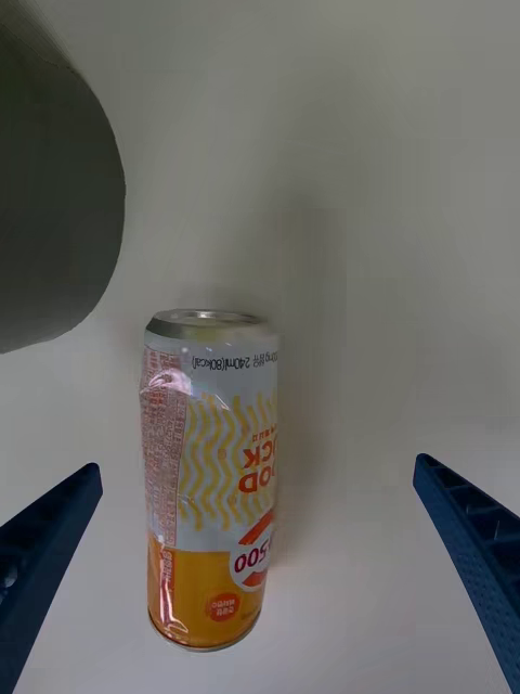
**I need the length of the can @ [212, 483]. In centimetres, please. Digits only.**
13.9

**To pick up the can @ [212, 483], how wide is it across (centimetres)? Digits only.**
5.2

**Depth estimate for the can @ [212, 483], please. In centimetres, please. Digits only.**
15.6

